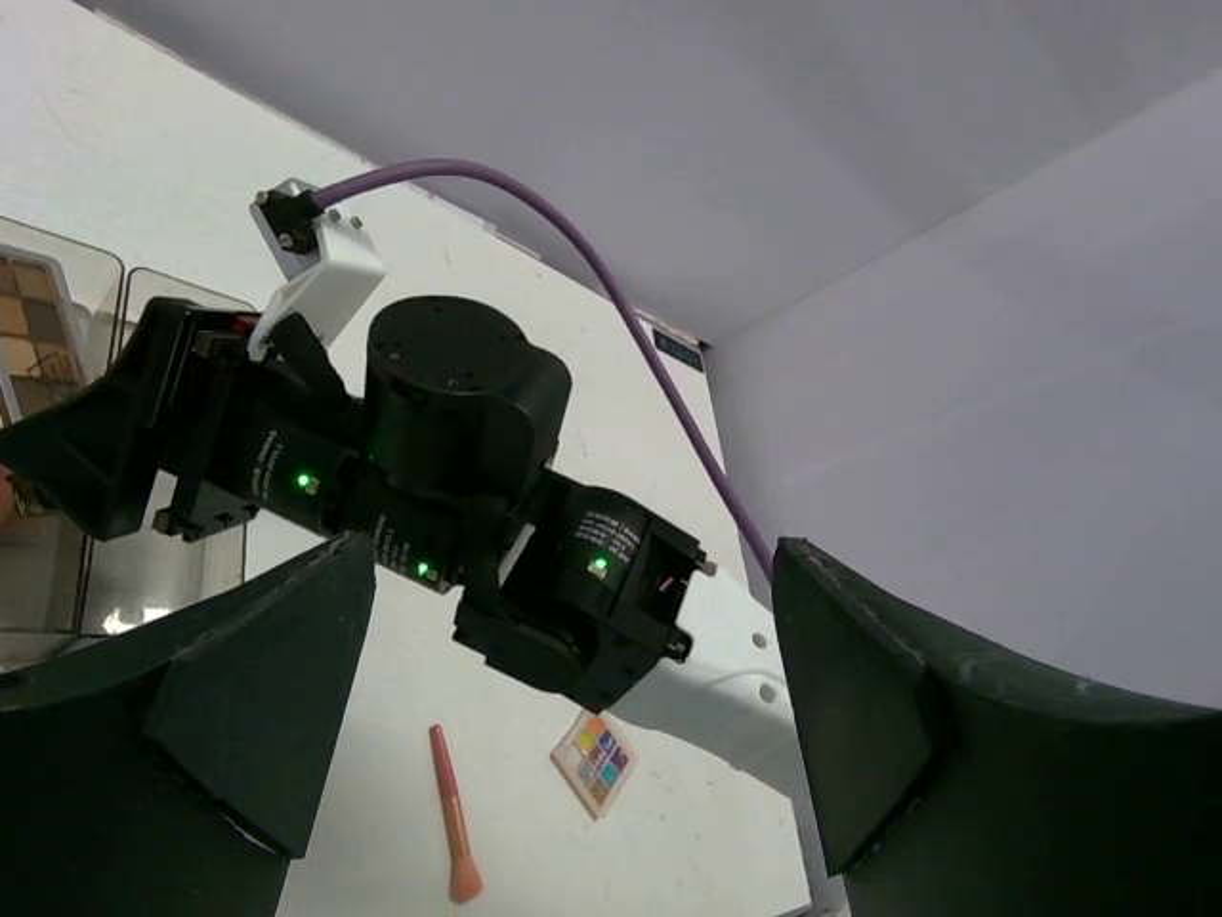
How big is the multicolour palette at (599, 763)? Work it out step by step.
Real size ≈ 7.1 cm
Edges: (573, 727), (619, 791)
Size in the image = √((619 − 573)² + (791 − 727)²) = 79 px
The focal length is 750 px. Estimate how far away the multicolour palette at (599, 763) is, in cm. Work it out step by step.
Distance from the camera = focal length × real size ÷ size in the image = 750 × 7.1 ÷ 79 = 67.4 cm
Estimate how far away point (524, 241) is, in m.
0.868
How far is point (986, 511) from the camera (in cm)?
81.9
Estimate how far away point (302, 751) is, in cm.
11.5
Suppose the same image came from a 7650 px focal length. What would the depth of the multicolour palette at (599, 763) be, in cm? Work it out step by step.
Distance from the camera = focal length × real size ÷ size in the image = 7650 × 7.1 ÷ 79 = 687.5 cm
